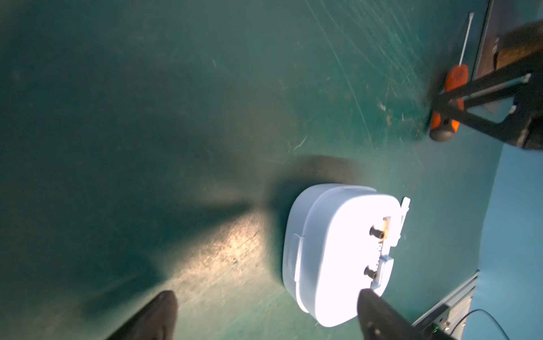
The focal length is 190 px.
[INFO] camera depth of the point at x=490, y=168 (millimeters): 380
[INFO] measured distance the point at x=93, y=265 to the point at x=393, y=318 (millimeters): 130
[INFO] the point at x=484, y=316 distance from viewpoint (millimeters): 473
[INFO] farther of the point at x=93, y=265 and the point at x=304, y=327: point at x=304, y=327
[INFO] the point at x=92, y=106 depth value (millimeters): 79
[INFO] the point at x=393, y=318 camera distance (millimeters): 70
